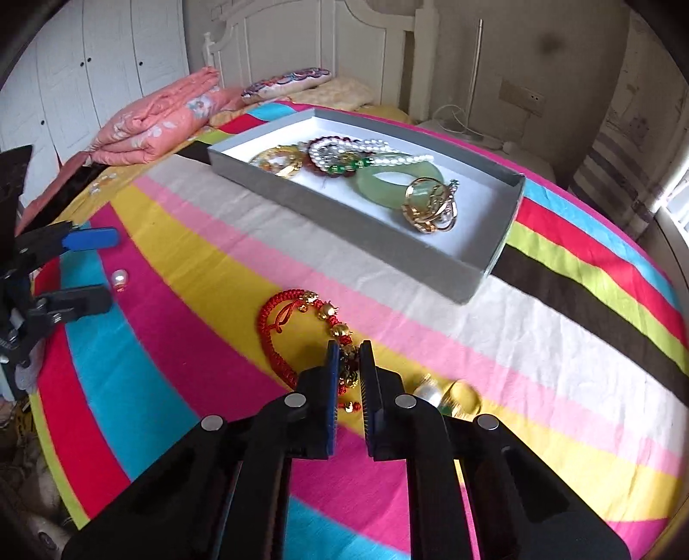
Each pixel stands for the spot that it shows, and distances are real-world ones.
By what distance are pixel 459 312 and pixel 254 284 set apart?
0.126 m

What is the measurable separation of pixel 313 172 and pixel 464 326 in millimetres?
192

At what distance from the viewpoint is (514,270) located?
0.168 meters

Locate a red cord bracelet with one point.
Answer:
(275, 327)

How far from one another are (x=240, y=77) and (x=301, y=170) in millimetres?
1588

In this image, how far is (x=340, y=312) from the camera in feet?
0.481

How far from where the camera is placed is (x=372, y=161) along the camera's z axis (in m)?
0.202

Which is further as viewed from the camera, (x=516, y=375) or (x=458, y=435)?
(x=516, y=375)

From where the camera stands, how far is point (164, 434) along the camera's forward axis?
0.322 ft

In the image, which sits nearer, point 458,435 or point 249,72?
point 458,435

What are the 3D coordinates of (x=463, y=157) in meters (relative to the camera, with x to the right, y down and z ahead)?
(0.123, -0.134, 0.236)

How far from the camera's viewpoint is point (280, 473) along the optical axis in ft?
0.154

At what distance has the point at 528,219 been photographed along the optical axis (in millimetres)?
209

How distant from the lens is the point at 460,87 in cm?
72.0

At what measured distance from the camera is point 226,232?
0.191 metres

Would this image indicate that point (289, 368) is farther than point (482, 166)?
No

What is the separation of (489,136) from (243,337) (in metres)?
1.025

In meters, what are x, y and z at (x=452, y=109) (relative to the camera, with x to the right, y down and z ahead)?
(0.381, -0.632, 0.751)
